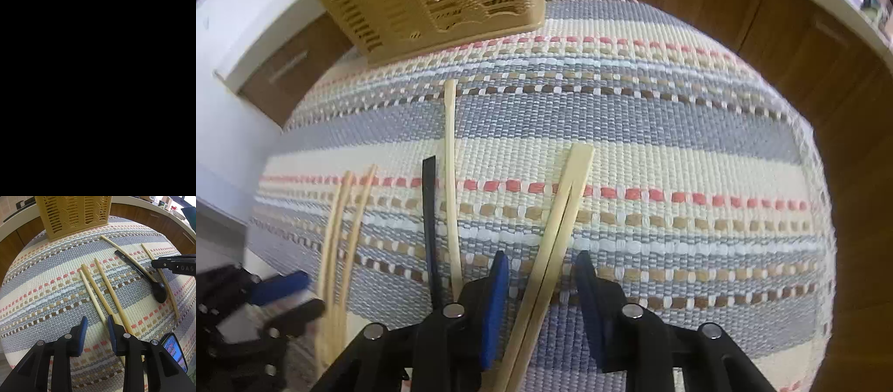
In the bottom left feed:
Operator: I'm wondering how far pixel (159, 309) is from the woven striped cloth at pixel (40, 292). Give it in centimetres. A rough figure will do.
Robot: 21 cm
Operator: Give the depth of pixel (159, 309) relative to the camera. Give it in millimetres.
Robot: 139 mm
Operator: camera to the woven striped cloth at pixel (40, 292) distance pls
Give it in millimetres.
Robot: 140 mm
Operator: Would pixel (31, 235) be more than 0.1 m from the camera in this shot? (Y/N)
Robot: Y
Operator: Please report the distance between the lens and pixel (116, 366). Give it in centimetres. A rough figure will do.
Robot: 10 cm
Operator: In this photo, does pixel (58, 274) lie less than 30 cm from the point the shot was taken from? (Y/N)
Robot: Y
